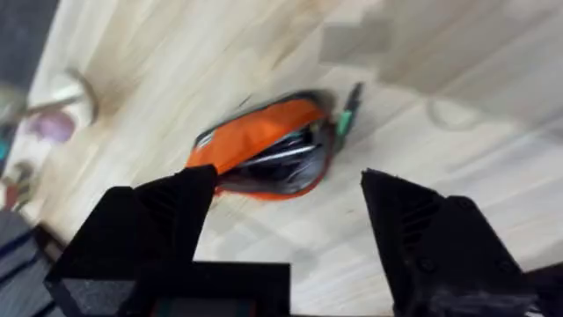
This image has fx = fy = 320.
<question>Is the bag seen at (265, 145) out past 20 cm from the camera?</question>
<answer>Yes.</answer>
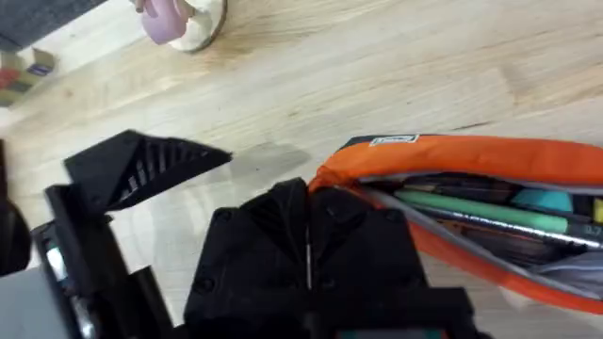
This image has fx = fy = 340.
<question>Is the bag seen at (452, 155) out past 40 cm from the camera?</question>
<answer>No.</answer>
